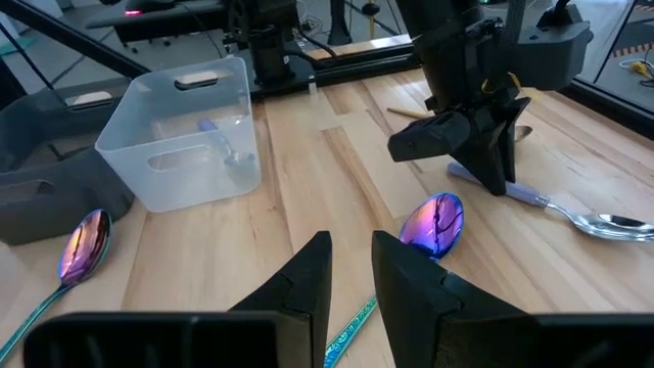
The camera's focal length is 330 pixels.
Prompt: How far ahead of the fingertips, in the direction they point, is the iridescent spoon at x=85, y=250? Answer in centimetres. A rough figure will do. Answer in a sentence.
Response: Ignoring sideways offset, the iridescent spoon at x=85, y=250 is ahead of the fingertips along the tool axis by 15 centimetres.

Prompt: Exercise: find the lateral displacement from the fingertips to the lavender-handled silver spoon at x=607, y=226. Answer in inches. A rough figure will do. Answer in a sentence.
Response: Lining my fingers up with the lavender-handled silver spoon at x=607, y=226 takes a sideways move of 8 inches right.

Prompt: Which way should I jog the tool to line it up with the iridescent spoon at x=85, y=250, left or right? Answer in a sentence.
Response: From the hand's current position, the iridescent spoon at x=85, y=250 is to the left.

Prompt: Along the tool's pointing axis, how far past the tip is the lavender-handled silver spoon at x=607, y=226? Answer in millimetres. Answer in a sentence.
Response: The gripper's remaining advance to be level with the lavender-handled silver spoon at x=607, y=226 is 137 millimetres.

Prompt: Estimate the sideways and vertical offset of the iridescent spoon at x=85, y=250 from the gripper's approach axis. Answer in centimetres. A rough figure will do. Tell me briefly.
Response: You'd move 22 centimetres left and 9 centimetres down.

